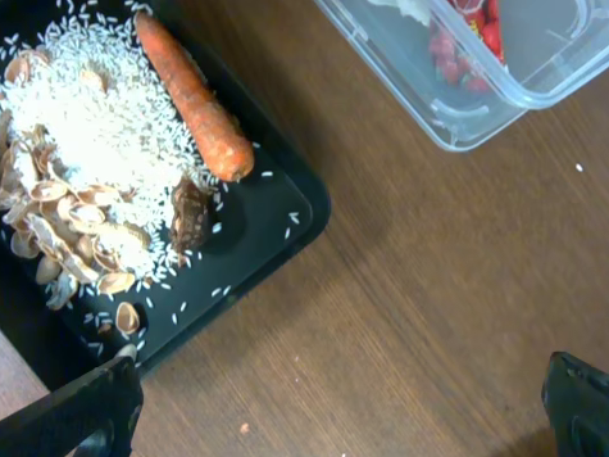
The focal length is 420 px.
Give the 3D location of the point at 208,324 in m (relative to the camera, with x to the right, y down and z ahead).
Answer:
(-0.062, 0.062, 0.279)

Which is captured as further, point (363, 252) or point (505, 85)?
point (363, 252)

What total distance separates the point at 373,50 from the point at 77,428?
0.287 metres

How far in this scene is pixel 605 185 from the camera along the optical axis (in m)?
0.290

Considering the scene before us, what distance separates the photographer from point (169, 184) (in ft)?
0.911

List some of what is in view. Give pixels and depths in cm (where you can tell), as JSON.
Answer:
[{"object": "black bin", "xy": [267, 222], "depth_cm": 28.3}, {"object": "carrot", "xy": [191, 93], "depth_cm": 26.8}, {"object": "red wrapper", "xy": [492, 36]}, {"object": "clear tub", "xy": [498, 107]}, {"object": "dark scrap", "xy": [189, 217], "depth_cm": 26.5}]

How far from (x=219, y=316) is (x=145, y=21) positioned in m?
0.199

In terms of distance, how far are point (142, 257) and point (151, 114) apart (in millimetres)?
93

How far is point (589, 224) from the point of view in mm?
287

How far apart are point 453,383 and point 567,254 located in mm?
125

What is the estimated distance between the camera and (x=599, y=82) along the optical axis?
299 millimetres

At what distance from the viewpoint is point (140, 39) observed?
28.2cm

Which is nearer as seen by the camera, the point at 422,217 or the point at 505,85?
the point at 505,85

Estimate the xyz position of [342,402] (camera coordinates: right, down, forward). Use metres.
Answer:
(0.026, 0.116, 0.274)

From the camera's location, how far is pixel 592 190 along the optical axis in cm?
29.0

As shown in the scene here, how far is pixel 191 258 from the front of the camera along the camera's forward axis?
0.918 ft

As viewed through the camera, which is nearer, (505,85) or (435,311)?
(505,85)

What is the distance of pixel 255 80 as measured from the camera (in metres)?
0.299
